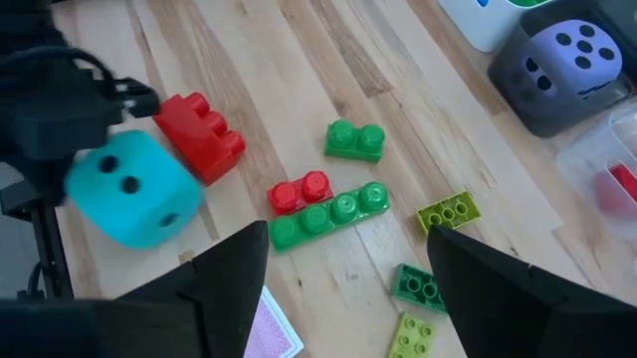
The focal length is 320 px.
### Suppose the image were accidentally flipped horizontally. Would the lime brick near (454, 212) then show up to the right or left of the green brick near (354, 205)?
left

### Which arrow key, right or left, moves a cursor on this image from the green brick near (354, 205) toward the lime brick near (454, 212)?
right

